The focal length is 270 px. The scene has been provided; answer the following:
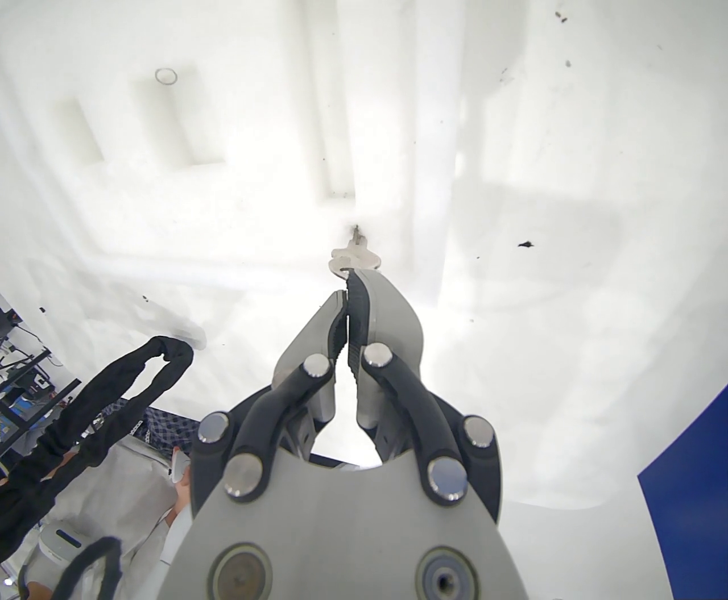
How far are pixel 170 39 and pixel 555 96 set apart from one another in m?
0.174

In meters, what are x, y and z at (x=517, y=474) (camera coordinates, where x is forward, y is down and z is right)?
(0.286, 0.204, 0.182)

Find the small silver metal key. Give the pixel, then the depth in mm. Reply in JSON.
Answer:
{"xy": [356, 259], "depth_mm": 136}

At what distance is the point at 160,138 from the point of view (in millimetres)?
147

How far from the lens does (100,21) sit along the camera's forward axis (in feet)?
0.375

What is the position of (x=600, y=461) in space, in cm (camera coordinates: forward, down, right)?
(23.4, 16.1, 23.5)

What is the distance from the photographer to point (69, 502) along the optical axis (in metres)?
0.687

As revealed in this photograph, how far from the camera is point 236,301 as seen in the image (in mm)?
258

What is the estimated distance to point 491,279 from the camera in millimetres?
168

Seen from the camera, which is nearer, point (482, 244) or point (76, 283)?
point (482, 244)

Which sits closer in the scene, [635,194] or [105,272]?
[635,194]

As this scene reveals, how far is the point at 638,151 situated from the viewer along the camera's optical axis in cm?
10.9

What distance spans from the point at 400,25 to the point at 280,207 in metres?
0.096

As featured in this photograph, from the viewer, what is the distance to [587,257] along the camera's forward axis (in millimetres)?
142

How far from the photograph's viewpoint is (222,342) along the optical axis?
0.309 metres

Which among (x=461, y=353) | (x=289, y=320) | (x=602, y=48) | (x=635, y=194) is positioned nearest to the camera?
(x=602, y=48)

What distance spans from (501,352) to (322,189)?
0.559 feet

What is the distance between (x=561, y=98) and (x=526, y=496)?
15.99 inches
